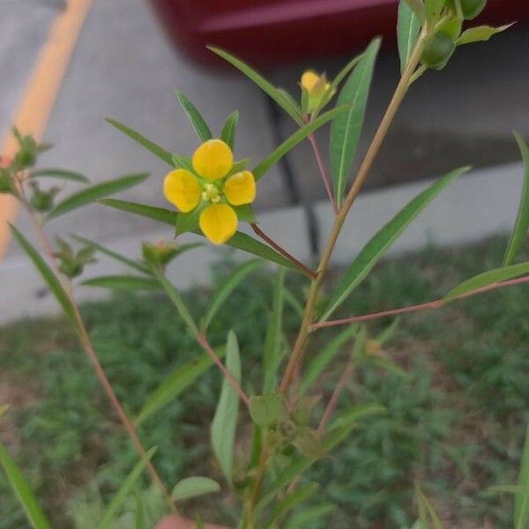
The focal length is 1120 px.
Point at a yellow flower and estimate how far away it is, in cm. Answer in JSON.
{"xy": [212, 189], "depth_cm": 19.8}
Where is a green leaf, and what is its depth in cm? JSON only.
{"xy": [171, 221], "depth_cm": 20.7}
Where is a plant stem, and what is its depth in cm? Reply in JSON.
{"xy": [346, 209], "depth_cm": 21.5}
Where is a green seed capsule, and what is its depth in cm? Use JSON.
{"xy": [437, 51], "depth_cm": 19.2}
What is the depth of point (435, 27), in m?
0.19
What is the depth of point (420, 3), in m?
0.19
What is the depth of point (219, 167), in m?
0.20
